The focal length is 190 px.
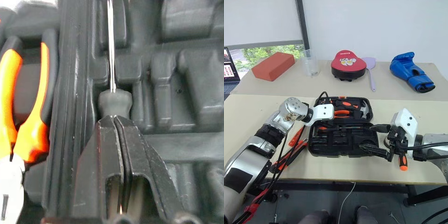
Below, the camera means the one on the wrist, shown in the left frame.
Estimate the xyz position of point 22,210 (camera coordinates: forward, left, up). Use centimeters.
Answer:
(9.9, 5.0, -5.5)

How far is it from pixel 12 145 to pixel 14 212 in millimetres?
39

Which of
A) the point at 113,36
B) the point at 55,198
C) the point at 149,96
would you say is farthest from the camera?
the point at 113,36

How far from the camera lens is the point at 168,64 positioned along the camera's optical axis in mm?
118

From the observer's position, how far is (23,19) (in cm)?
14.9

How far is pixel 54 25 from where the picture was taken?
142 mm

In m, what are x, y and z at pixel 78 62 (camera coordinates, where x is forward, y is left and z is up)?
(0.124, 0.022, 0.034)

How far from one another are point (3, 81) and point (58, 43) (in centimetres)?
4.8

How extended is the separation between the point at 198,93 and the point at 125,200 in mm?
74

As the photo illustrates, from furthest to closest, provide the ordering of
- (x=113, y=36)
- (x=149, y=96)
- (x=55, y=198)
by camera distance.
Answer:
1. (x=113, y=36)
2. (x=149, y=96)
3. (x=55, y=198)

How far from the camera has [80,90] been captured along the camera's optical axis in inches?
4.56

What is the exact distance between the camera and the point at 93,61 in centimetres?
12.8

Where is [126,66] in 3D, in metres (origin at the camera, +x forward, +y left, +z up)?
(0.122, -0.009, 0.030)

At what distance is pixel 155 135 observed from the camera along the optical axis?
0.385ft

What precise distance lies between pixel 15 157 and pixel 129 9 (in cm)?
13.8

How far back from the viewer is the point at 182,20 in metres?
0.133

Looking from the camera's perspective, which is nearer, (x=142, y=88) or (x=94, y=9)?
(x=142, y=88)

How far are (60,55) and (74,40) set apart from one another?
0.015m

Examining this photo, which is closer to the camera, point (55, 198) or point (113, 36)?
point (55, 198)

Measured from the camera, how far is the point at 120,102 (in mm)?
111

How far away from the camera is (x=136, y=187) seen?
0.222 ft

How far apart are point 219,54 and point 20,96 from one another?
0.475 ft

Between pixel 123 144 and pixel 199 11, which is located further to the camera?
pixel 199 11
